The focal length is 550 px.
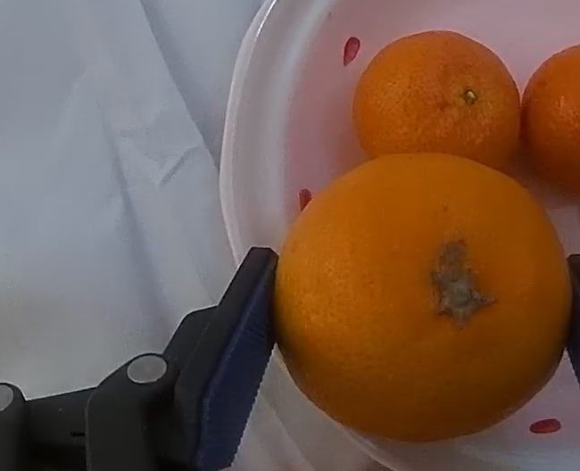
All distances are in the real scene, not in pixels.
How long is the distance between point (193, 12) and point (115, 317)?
9.2cm

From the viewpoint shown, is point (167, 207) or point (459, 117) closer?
point (459, 117)

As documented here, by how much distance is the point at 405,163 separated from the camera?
0.104 meters

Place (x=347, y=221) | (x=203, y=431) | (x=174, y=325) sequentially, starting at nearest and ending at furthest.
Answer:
(x=203, y=431) < (x=347, y=221) < (x=174, y=325)

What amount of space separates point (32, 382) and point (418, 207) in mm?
122

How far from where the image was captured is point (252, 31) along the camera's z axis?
14.1cm

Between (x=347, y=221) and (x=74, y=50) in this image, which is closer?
(x=347, y=221)

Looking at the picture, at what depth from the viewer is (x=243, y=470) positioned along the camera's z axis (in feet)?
0.486

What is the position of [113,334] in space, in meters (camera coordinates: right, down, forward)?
(-0.050, 0.029, 0.147)

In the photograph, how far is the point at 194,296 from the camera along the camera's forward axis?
0.151 m

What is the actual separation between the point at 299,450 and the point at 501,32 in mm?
141

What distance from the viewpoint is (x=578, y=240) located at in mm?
151

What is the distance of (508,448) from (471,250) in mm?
74

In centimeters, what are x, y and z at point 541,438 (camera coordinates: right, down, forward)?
(6.5, 5.9, 13.4)

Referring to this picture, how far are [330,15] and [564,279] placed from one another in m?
0.098

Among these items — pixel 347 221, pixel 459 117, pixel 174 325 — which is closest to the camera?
pixel 347 221

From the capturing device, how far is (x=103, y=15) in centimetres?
15.5

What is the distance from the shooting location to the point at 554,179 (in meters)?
0.137

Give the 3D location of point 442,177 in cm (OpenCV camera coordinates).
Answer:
(2.8, -1.0, 9.9)

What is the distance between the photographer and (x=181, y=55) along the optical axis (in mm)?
156

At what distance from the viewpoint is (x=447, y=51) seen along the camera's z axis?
12.9 centimetres

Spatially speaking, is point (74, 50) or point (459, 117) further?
point (74, 50)

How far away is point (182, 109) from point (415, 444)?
4.31 inches
